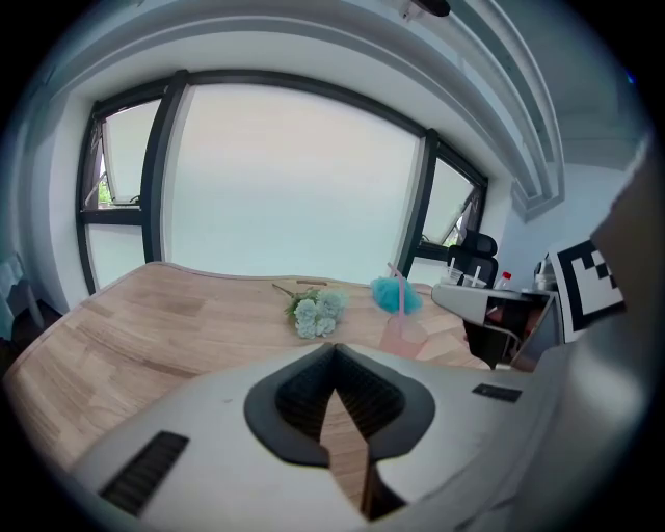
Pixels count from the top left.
The camera's distance to the spot at <270, 173> comes out to 73.5 cm.
The actual distance between the spot at <270, 173> and the spot at <406, 131> is close to 94.6 cm.
The spot at <472, 264> appears at a camera distance of 88.6 cm.
The spot at <406, 131> is at a depth of 82.1 cm.
As for the spot at <358, 236> and the spot at <220, 179>, the farther away is the spot at <358, 236>.
In the real scene, the spot at <472, 264> and the spot at <341, 357> are separated by 127.5 cm, point to point.
The camera's distance to the spot at <299, 188> comes out to 80.1 cm.
